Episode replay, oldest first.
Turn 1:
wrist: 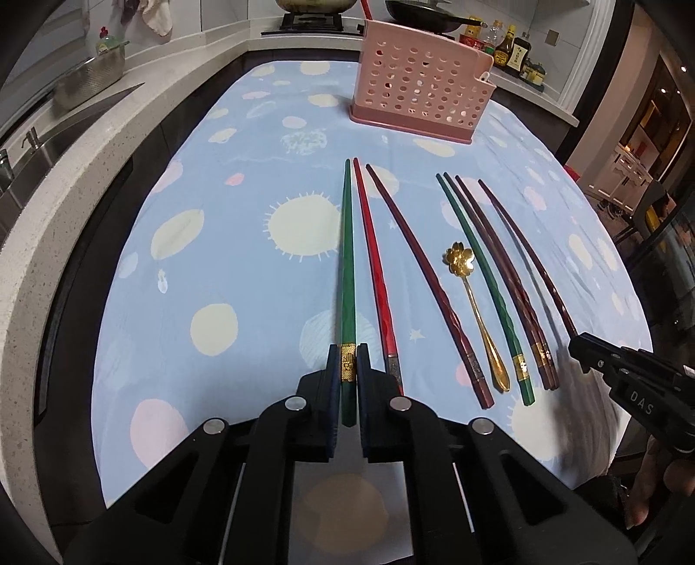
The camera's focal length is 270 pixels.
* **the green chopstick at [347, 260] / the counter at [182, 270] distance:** 12 cm.
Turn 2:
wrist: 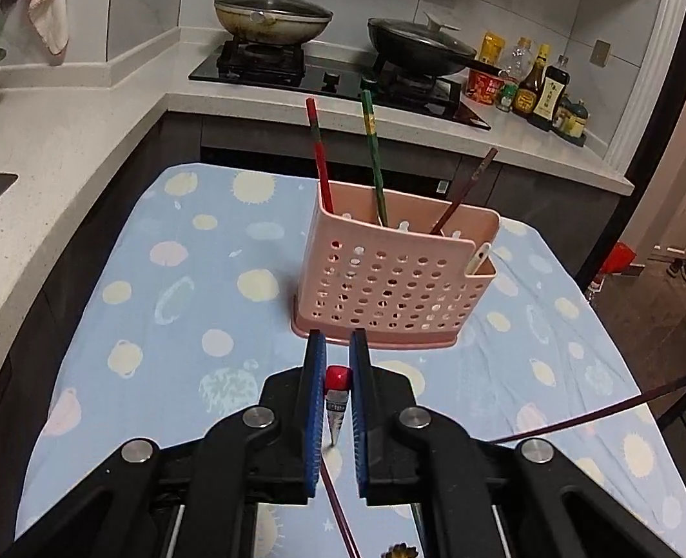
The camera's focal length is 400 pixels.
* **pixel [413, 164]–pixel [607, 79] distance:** 87 cm.
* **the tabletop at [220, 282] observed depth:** 42 cm.
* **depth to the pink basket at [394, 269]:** 34 cm.
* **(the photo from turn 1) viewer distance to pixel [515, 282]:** 20 cm.
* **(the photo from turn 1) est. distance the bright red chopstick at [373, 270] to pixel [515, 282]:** 13 cm.
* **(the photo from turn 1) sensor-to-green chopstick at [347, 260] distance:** 18 cm.
